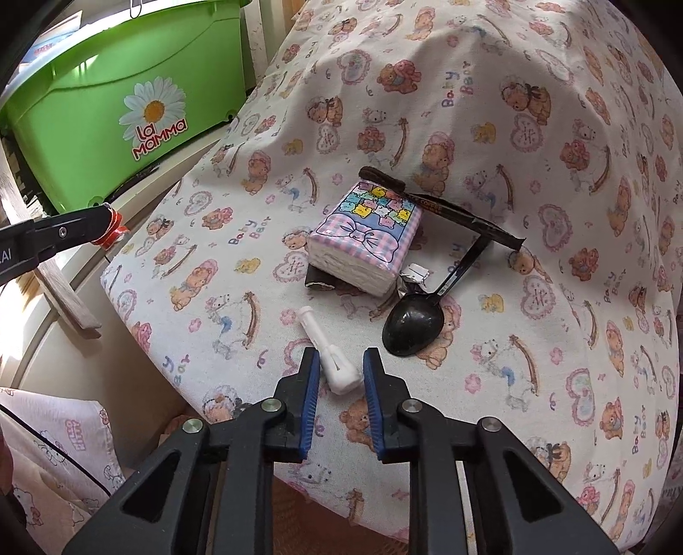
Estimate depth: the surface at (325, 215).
Depth: 8.1 in.
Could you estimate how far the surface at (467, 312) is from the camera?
Roughly 5.7 in.
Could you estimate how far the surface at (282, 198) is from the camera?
8.6 in or so.
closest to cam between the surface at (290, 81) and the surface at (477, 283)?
That would be the surface at (477, 283).
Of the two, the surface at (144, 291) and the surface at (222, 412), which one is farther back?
Looks like the surface at (144, 291).
